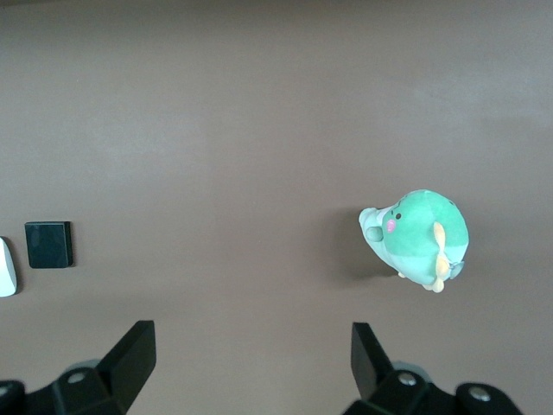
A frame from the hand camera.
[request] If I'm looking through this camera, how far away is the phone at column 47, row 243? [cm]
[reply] 59.1 centimetres
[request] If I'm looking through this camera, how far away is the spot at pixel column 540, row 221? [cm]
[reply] 57.7 centimetres
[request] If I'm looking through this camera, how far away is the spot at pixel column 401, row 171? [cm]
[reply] 57.5 centimetres
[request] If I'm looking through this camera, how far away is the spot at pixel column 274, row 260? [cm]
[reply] 60.0 centimetres
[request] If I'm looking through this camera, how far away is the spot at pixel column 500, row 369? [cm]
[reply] 61.1 centimetres
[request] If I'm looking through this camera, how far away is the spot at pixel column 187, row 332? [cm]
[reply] 62.1 centimetres
